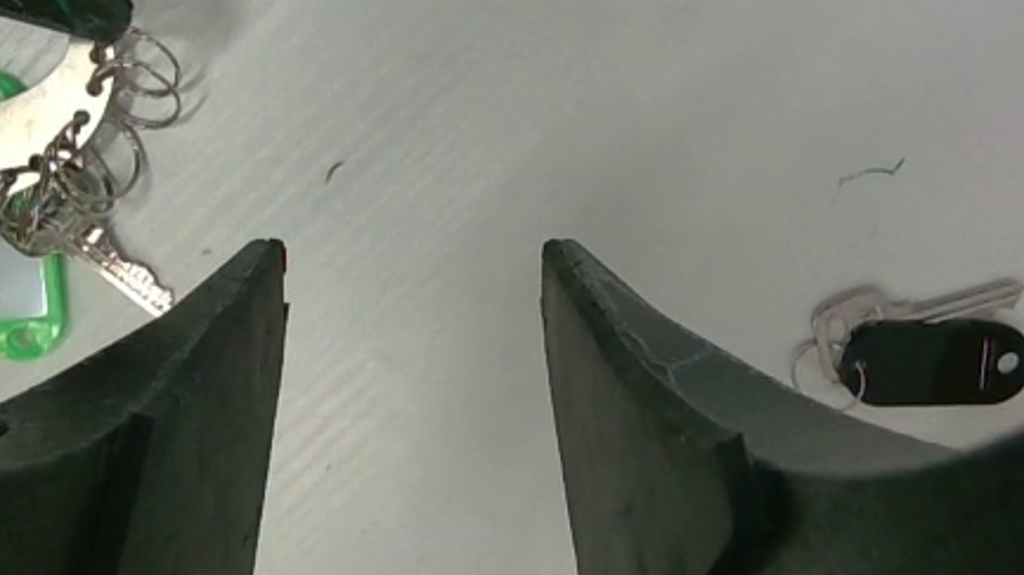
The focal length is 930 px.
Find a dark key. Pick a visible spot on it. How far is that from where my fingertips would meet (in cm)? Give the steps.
Where the fingertips would meet: pixel (414, 256), depth ≈ 14.9 cm
Dark key: pixel (963, 360), depth ≈ 23.0 cm
Ahead = object depth − fingertip depth = 23.0 − 14.9 = 8.1 cm
Right of the fingertips ≈ 13.7 cm
Down from the fingertips ≈ 3.6 cm
Distance = √(ahead² + right² + down²) = √(8.1² + 13.7² + 3.6²) = 16.3 cm
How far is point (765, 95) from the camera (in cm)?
23.0
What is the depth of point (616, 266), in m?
0.236
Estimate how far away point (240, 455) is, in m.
0.109
